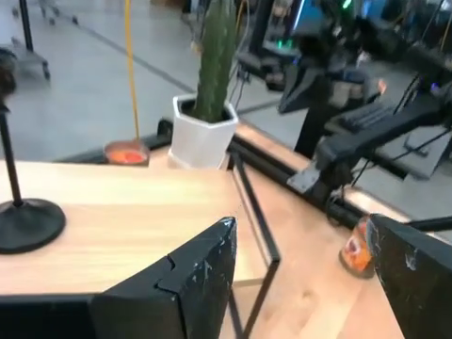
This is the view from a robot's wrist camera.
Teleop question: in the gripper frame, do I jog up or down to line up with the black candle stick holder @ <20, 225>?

down

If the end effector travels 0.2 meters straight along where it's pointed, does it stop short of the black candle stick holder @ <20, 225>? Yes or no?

no

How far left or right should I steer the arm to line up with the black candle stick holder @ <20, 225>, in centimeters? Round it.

25 left

